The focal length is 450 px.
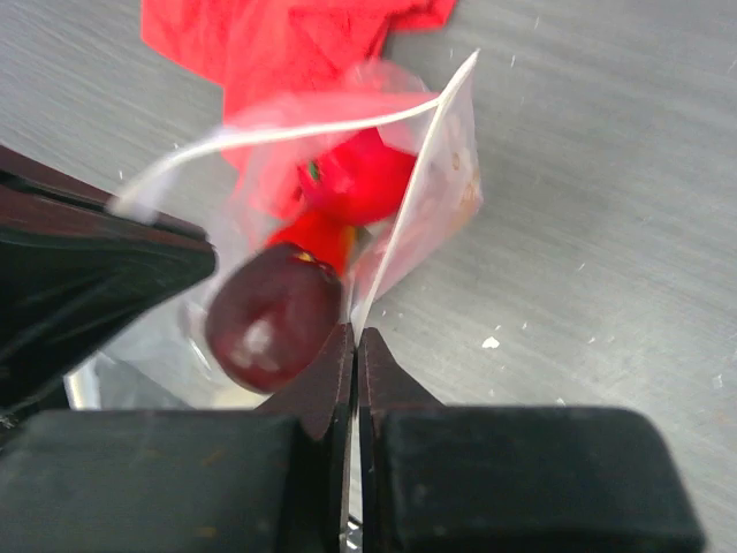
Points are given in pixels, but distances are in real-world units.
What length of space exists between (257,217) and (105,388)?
238 millimetres

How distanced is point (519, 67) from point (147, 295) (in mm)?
280

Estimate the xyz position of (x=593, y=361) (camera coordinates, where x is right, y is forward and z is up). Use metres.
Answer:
(0.160, 0.311, -0.055)

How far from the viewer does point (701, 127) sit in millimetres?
277

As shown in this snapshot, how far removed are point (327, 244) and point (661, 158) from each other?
0.220m

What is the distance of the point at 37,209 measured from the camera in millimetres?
106

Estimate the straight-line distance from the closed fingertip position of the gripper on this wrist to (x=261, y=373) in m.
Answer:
0.090

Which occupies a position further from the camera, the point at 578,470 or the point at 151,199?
the point at 151,199

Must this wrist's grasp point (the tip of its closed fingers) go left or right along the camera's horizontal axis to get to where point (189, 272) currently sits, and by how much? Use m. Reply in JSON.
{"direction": "left", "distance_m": 0.059}

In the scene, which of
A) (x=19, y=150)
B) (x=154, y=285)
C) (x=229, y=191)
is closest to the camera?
(x=154, y=285)

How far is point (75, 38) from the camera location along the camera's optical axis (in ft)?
1.395

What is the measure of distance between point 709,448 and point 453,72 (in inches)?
12.08

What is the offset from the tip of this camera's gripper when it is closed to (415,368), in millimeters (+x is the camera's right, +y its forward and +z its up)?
(43, 203, -49)

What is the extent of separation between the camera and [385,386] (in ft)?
0.302

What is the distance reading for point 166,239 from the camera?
5.66 inches

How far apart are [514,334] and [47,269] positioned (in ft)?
0.940

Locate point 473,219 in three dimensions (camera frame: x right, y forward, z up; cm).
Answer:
(8.1, 32.7, 4.5)

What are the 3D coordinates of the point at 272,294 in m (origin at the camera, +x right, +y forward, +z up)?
(-0.045, 0.224, -0.006)

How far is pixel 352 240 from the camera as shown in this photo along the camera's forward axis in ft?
1.038

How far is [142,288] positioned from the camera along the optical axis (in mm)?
149

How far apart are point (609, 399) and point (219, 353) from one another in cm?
26.1

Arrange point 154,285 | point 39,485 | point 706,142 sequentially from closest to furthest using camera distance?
point 39,485 → point 154,285 → point 706,142

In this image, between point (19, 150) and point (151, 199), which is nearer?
point (151, 199)

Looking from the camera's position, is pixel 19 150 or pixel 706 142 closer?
pixel 706 142

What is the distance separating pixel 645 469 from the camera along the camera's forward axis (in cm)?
3.1

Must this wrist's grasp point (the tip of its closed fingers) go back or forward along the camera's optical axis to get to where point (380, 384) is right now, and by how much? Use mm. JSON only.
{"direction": "back", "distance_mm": 56}

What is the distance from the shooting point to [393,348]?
0.357m
